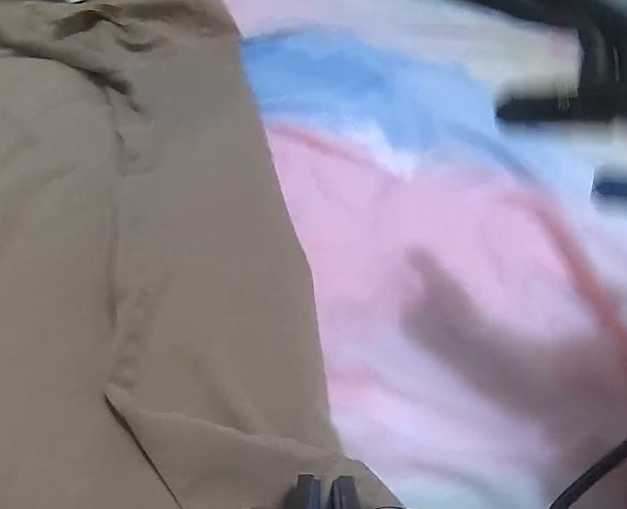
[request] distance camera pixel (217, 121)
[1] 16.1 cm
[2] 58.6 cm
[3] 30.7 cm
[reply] 3
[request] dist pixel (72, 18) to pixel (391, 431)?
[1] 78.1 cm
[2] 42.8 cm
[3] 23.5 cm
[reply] 2
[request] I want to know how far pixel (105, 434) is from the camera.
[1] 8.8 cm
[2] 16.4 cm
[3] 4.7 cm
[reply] 2
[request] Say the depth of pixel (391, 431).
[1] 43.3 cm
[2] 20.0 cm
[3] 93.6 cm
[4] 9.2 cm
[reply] 2
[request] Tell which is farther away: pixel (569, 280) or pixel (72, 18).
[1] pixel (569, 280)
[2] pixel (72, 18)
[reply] 2
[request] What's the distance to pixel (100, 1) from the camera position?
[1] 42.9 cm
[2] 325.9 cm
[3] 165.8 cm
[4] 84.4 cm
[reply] 1
